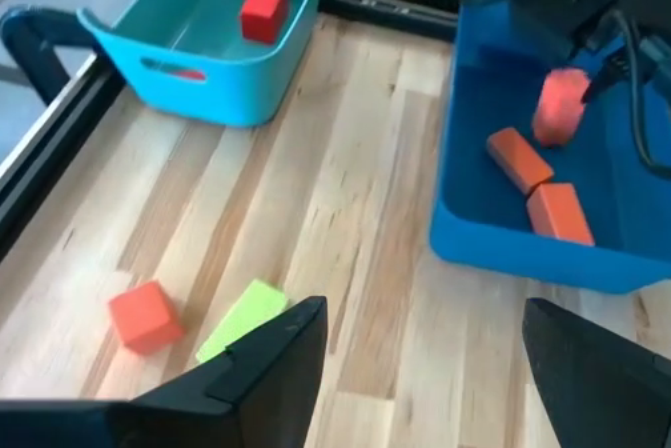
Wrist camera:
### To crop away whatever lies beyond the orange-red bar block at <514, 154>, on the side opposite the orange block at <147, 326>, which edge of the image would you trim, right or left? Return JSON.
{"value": "right"}

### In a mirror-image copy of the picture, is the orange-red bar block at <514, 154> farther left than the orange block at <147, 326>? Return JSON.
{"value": "yes"}

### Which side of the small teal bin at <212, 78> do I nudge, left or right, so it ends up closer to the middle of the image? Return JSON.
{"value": "left"}

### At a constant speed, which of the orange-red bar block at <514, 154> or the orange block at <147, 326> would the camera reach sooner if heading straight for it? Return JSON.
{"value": "the orange block"}

